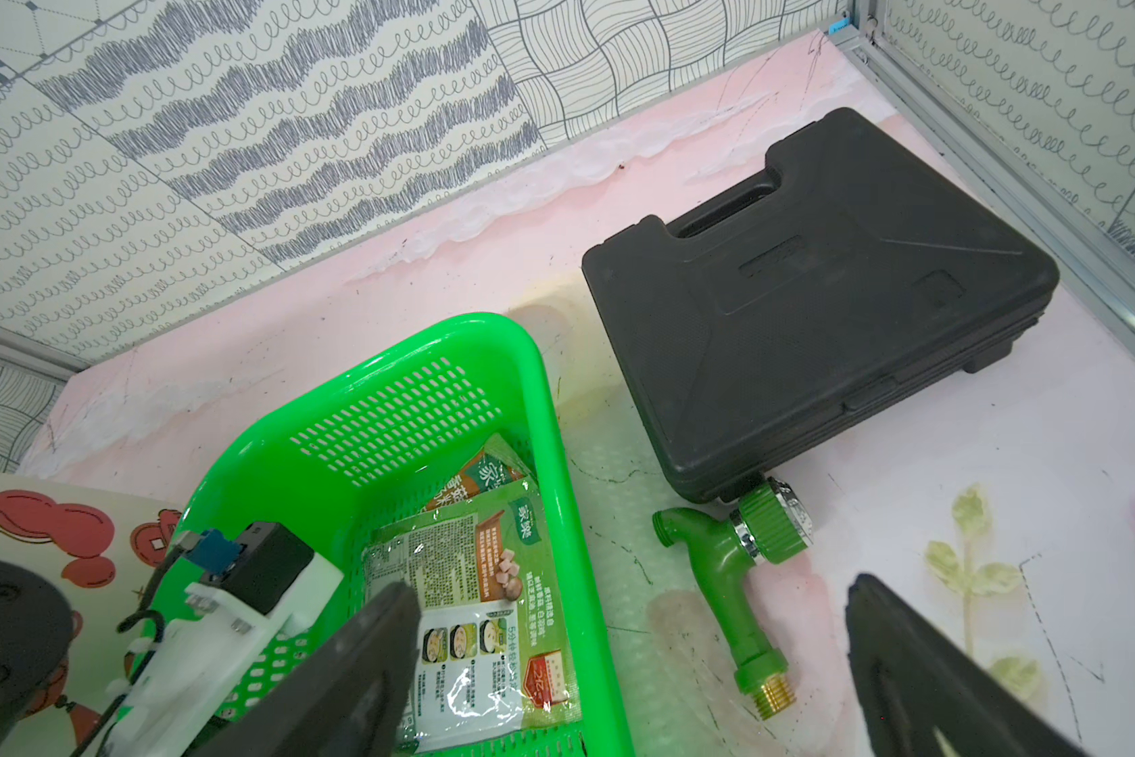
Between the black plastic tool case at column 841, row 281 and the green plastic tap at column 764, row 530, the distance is 5.5 inches.
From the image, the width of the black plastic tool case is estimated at 8.8 inches.
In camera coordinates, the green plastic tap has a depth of 9.5 inches.
